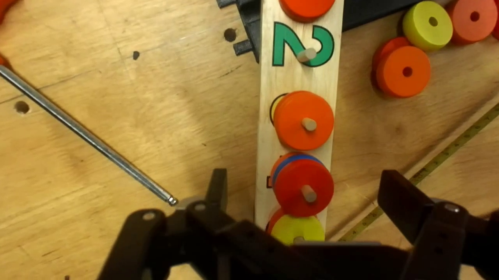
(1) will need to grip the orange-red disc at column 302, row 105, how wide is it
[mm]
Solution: about 37 millimeters
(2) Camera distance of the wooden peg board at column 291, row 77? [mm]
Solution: about 192 millimeters
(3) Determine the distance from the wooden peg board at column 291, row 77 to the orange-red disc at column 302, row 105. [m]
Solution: about 0.027 meters
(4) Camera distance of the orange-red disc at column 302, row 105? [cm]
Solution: about 17.6 centimeters
